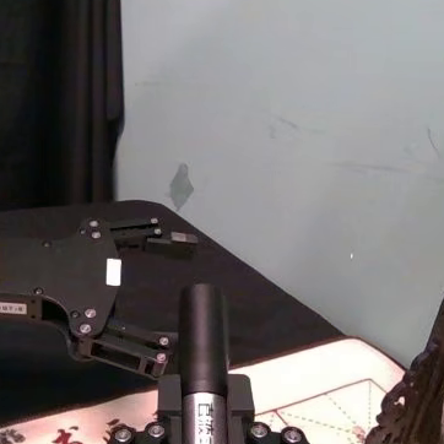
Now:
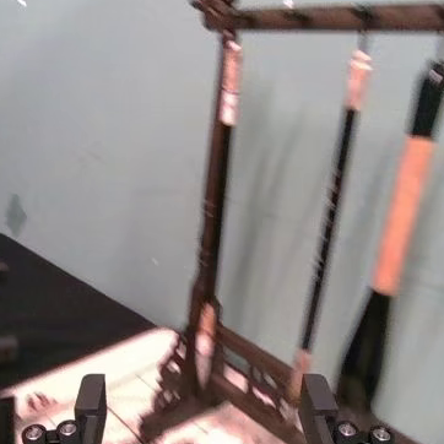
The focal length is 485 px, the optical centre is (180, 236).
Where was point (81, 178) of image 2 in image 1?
[263, 149]
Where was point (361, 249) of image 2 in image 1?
out of view
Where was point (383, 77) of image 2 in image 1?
out of view
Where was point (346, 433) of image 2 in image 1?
on the gripper
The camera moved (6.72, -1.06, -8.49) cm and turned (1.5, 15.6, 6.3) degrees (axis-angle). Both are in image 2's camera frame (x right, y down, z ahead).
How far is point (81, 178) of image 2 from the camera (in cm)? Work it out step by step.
Match in image 1: (263, 149)
Lens distortion: small
Corrected for the turn = (263, 149) rotated by (-1.5, -15.6, -6.3) degrees = (121, 161)
Shift in x = 121 - 81 = 40 px
Pixels from centre = 121 - 180 = -59 px
Depth = (focal length * move right - pixels from centre * move ahead) / shift = (485 * 6.72 - (-59) * (-8.49)) / 40 = (3259.2 - 500.91) / 40 = 2758.29 / 40 = 69.0 cm
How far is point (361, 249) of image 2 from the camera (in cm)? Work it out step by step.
Match in image 1: out of view, so can't triangulate
Estimated depth ≈ 40.3 cm
